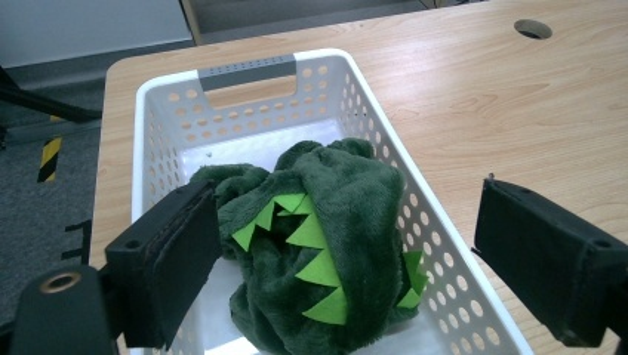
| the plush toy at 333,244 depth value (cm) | 14.5 |
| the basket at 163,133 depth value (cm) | 26.4 |
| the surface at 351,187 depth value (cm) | 15.8 |
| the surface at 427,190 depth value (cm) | 19.5 |
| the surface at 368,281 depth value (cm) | 13.7 |
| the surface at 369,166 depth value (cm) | 17.1 |
